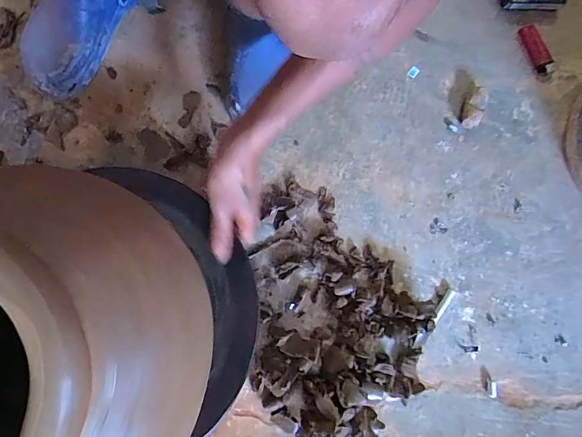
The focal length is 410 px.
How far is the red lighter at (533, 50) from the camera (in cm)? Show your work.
Edges: (523, 26), (548, 75)
Actual size ~ 8.5 cm
Apparent size = sqrt((548 - 523)**2 + (75 - 26)**2) = 55 px
Depth = focal length * actual size / apparent size = 410 * 8.5 / 55 = 63.4 cm
